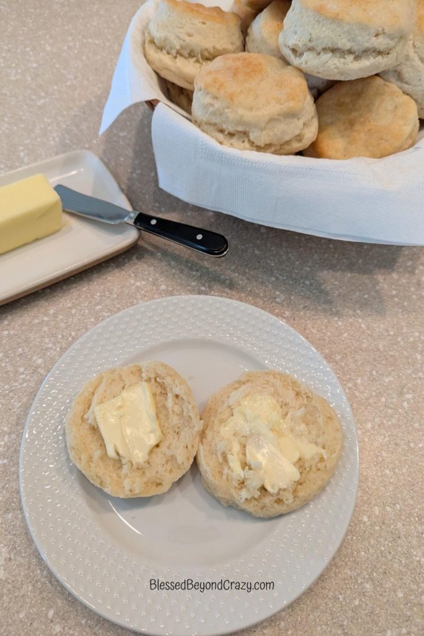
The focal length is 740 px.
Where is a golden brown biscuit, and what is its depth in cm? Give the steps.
Pixel: (255, 104)
Edges: (195, 84), (317, 125)
Size in the image = sqrt((317 - 195)**2 + (125 - 84)**2) = 129 px
Physical size ~ 8.1 cm
Depth = focal length * physical size / size in the image = 740 * 8.1 / 129 = 46.5 cm
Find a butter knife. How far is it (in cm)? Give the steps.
Pixel: (143, 222)
Edges: (56, 191), (228, 248)
Size in the image = sqrt((228 - 56)**2 + (248 - 191)**2) = 181 px
Physical size ~ 12.8 cm
Depth = focal length * physical size / size in the image = 740 * 12.8 / 181 = 52.3 cm
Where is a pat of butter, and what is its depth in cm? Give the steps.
Pixel: (262, 446)
Edges: (241, 400), (283, 487)
Size in the image = sqrt((283 - 241)**2 + (487 - 400)**2) = 97 px
Physical size ~ 5.5 cm
Depth = focal length * physical size / size in the image = 740 * 5.5 / 97 = 42.0 cm
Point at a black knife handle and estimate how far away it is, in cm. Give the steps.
Pixel: (183, 235)
Edges: (135, 218), (228, 248)
Size in the image = sqrt((228 - 135)**2 + (248 - 218)**2) = 98 px
Physical size ~ 6.8 cm
Depth = focal length * physical size / size in the image = 740 * 6.8 / 98 = 51.3 cm
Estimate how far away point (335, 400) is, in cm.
45.5
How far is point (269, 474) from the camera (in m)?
0.410
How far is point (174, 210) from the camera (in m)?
0.572
